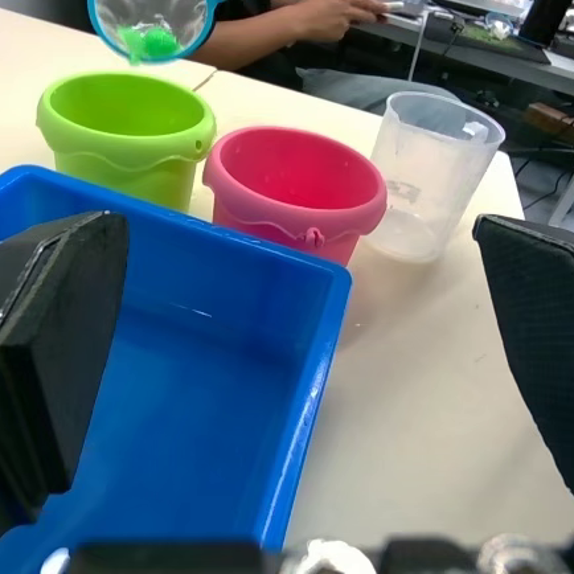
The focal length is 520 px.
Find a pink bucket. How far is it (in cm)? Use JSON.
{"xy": [288, 187], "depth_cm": 38.8}
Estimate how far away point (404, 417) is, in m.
0.297
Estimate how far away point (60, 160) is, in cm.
33.6
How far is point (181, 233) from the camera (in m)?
0.283
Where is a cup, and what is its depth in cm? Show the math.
Location: (438, 143)
Edge pixels: (373, 152), (469, 200)
Size in pixels = √((469 - 373)² + (200 - 152)²) = 107 px
Real size ≈ 8.8 cm
Distance = focal length × real size / size in pixels = 520 × 8.8 / 107 = 42.8 cm
